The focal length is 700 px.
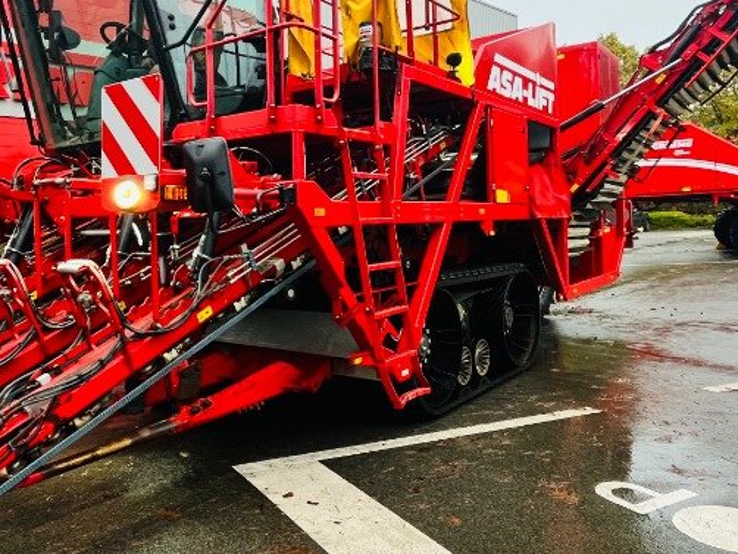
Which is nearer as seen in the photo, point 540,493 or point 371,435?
point 540,493

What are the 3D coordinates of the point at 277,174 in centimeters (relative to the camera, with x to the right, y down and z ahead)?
(-56, -64, 417)

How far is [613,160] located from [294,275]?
4.96 meters

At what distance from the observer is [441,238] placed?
434 cm

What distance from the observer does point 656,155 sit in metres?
14.5

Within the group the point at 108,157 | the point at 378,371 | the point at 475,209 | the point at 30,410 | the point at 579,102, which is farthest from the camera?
the point at 579,102

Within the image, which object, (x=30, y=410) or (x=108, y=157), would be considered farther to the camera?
(x=108, y=157)

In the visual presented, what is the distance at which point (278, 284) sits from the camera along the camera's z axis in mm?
3493

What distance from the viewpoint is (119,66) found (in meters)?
4.32

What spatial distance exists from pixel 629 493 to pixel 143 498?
91.8 inches

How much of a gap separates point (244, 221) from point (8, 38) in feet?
8.67

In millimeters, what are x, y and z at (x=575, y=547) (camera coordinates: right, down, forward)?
(815, 1065, 3029)

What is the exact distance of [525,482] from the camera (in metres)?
3.68

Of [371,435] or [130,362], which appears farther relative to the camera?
[371,435]

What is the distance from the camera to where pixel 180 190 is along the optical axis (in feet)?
9.83

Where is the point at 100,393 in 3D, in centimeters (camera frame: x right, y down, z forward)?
(-106, 44, 275)

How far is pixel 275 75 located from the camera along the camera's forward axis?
3.58 meters

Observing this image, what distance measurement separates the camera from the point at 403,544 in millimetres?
3007

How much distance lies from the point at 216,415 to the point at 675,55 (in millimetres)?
7039

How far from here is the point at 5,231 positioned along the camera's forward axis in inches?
181

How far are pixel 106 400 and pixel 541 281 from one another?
421 cm

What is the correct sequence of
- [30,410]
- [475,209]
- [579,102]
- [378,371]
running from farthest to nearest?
[579,102]
[475,209]
[378,371]
[30,410]

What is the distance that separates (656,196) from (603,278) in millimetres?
8673
